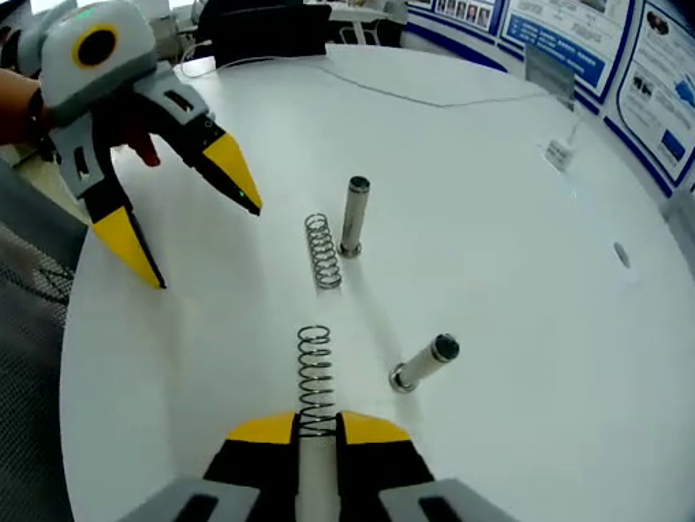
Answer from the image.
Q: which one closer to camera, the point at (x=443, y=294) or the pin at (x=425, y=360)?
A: When the point at (x=443, y=294) and the pin at (x=425, y=360) are compared by distance to the camera, the closer is the pin at (x=425, y=360).
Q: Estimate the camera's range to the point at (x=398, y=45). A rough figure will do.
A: Measured from the camera, the point at (x=398, y=45) is 1991 mm away.
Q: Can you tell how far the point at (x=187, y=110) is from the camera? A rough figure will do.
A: The camera depth at the point at (x=187, y=110) is 137 mm.
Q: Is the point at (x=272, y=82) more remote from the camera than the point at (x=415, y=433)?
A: Yes.
